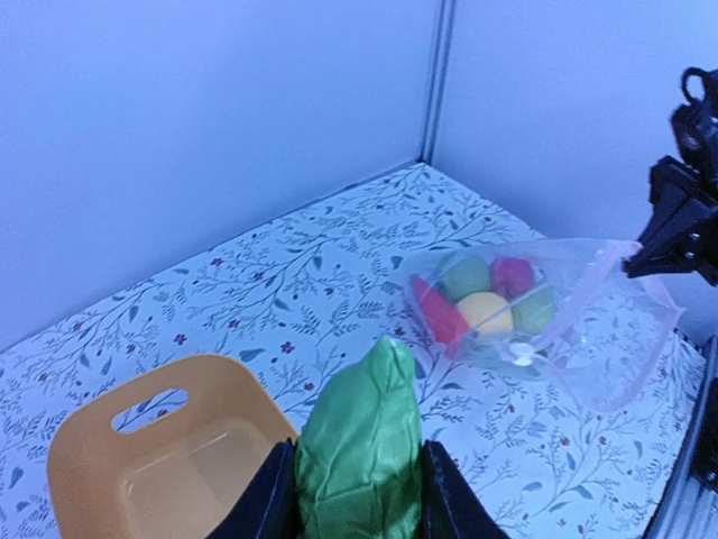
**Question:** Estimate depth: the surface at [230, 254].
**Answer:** 0.570 m.

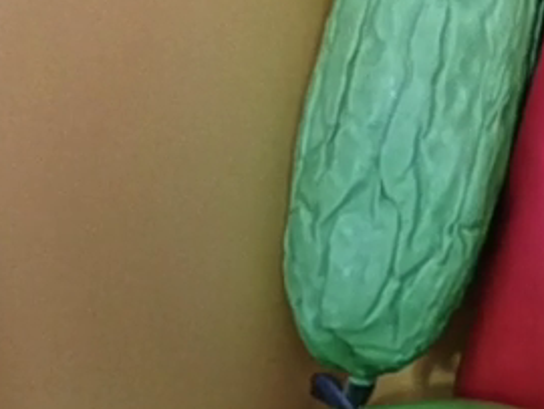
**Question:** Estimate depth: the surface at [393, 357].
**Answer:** 0.115 m.

